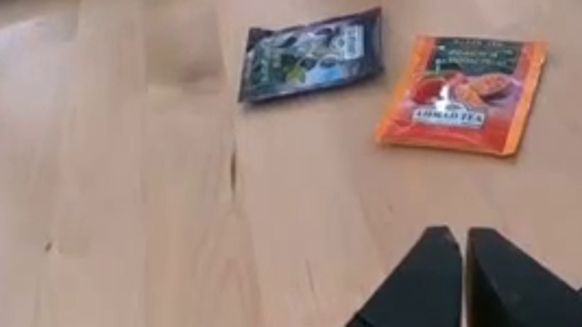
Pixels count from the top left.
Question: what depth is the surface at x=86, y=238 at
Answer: 32.8 centimetres

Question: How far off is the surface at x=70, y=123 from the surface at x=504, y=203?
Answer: 24.6 centimetres

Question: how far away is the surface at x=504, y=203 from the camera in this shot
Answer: 26.7 centimetres

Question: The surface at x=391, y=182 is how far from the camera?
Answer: 29.4 centimetres

